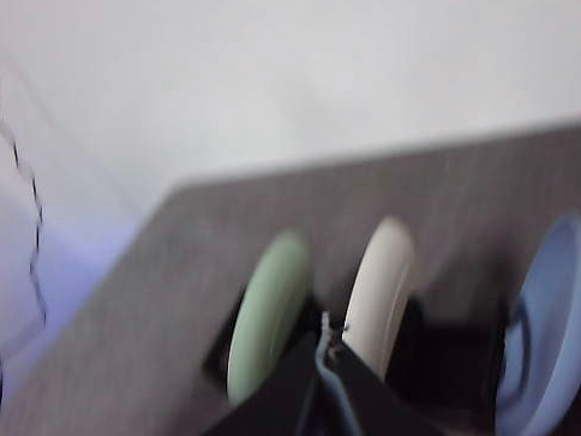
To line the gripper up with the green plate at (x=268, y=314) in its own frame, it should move 54mm left and 184mm down.
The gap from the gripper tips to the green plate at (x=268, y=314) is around 401mm.
